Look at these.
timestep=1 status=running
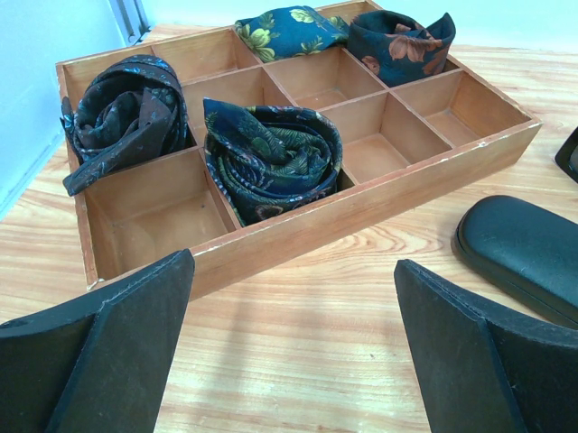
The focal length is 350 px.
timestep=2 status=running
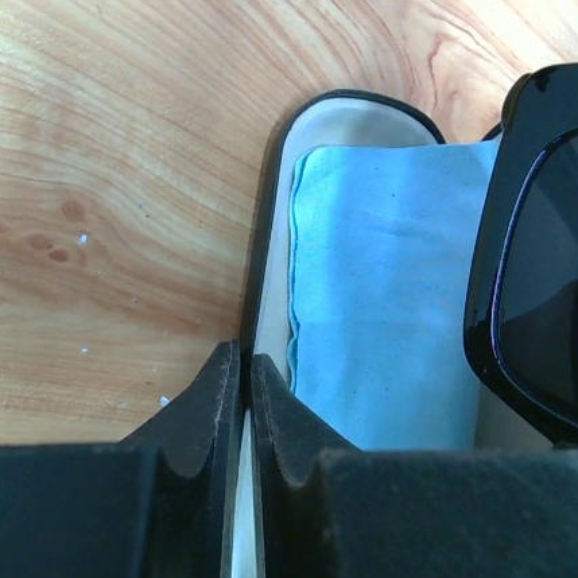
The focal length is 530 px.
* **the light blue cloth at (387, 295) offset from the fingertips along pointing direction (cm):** 2.9
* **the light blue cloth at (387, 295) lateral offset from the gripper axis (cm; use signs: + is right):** 4.6
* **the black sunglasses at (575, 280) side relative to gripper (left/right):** right
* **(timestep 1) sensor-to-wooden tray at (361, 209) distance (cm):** 25.0
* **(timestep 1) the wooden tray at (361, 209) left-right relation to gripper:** right
